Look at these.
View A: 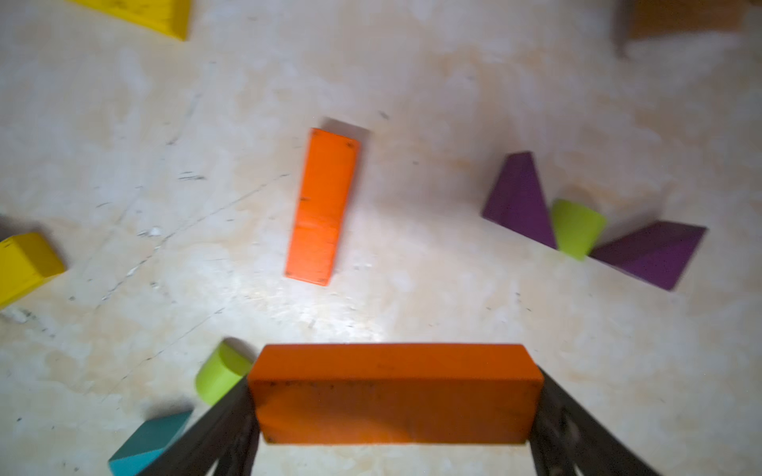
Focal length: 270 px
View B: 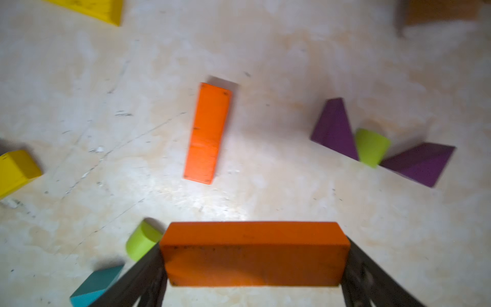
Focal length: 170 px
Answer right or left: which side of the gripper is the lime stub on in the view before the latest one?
right

